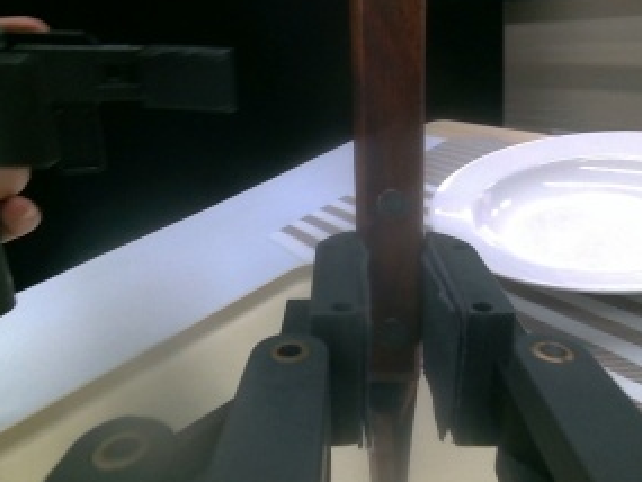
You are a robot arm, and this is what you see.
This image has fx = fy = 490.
**Question:** How far into the scene is the spot at [435, 350], counting from the camera? (in millimetres) A rough figure will do.
**Answer:** From the lens, the spot at [435, 350] is about 81 millimeters away.

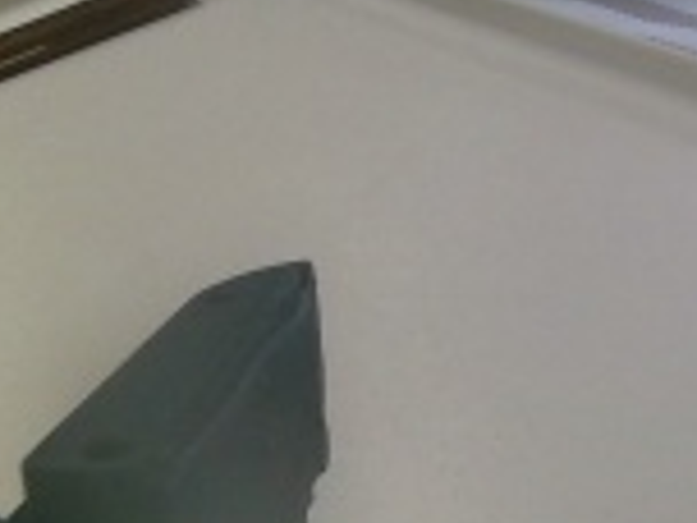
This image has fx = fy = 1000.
**Question:** How far into the scene is the spot at [474, 268], counting from the camera? (in millimetres) A rough figure will do.
**Answer:** From the lens, the spot at [474, 268] is about 223 millimeters away.

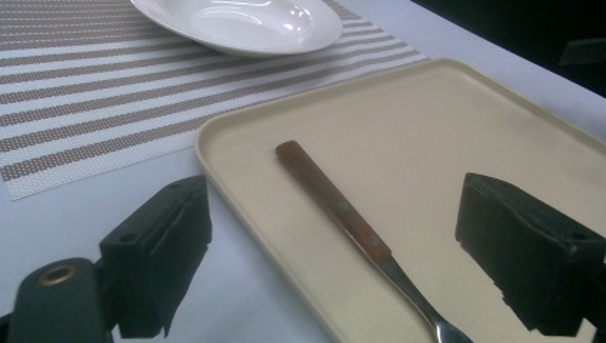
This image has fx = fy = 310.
**Question:** How far into the scene is the spot at [353, 323], counting from the camera? (in millimetres) A rough figure will do.
**Answer:** From the lens, the spot at [353, 323] is about 150 millimeters away.

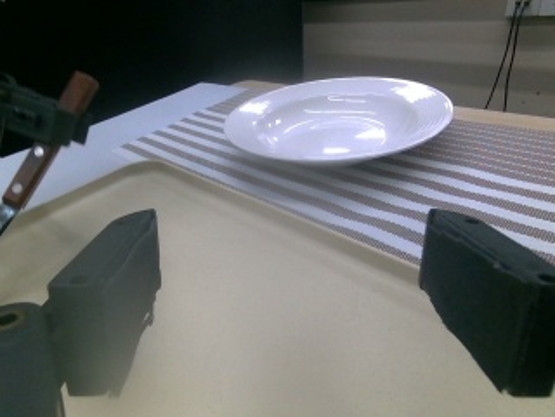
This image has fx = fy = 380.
**Question:** How far into the scene is the spot at [221, 245], counting from the camera? (in millimetres) A rough figure will do.
**Answer:** From the lens, the spot at [221, 245] is about 260 millimeters away.

